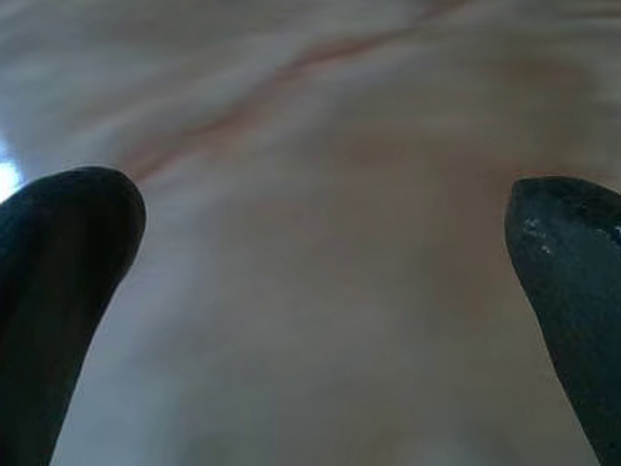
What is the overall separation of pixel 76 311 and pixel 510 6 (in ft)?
0.852

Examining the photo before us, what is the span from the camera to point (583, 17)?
259 mm

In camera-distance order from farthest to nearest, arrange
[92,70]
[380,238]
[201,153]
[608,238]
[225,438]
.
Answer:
[92,70] → [201,153] → [380,238] → [225,438] → [608,238]

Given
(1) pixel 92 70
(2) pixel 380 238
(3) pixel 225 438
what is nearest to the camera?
(3) pixel 225 438

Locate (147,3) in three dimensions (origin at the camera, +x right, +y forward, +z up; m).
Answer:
(-0.094, 0.325, 0.132)

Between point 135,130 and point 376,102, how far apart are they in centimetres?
9.2

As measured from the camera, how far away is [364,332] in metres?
0.140

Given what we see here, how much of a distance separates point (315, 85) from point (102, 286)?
0.167 metres

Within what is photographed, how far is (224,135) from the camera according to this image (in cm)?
21.3

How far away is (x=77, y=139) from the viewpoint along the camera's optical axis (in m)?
0.221

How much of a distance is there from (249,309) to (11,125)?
6.02 inches

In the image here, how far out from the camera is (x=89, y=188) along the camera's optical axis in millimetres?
85

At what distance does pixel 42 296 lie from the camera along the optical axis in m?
0.067

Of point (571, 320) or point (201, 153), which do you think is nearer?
point (571, 320)

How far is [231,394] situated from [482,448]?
5.2 cm

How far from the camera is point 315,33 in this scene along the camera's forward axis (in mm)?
271

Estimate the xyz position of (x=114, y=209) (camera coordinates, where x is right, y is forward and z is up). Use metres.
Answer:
(-0.030, 0.090, 0.004)

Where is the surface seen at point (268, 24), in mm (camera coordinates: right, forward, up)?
(-21, 284, 103)

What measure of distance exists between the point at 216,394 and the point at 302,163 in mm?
89

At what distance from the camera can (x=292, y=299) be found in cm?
15.1

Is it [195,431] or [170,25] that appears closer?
[195,431]

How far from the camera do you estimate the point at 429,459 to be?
4.55 inches
